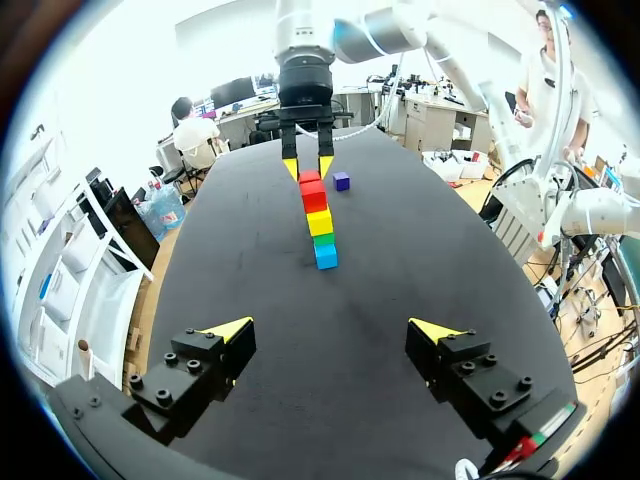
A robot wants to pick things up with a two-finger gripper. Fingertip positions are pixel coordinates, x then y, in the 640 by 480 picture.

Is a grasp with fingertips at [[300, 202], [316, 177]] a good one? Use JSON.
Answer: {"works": false, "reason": "finger_hits_object"}

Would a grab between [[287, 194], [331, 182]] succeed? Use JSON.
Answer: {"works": true}

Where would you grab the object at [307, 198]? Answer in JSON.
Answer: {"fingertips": [[295, 207], [332, 201]]}

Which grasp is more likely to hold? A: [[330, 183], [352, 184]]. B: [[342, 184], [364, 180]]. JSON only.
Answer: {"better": "A", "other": "finger_hits_object"}

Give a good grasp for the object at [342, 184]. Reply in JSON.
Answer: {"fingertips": [[330, 187], [351, 182]]}

